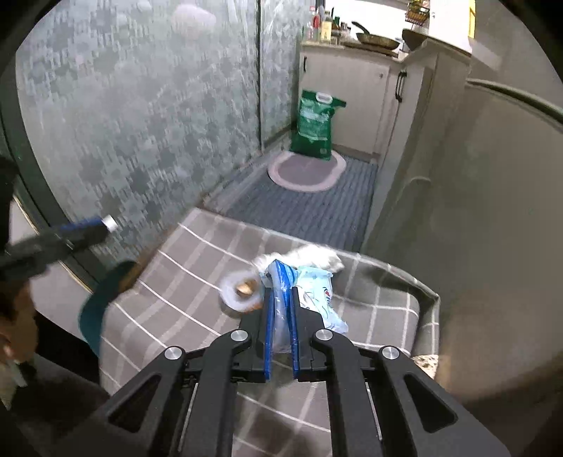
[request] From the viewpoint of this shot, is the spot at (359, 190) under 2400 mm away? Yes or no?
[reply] Yes
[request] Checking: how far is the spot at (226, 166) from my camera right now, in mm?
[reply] 851 mm
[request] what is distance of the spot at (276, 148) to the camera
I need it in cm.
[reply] 121.4 cm
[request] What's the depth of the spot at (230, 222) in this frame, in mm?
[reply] 244 mm
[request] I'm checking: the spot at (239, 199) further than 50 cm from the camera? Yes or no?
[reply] Yes
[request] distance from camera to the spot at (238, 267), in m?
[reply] 0.221 m
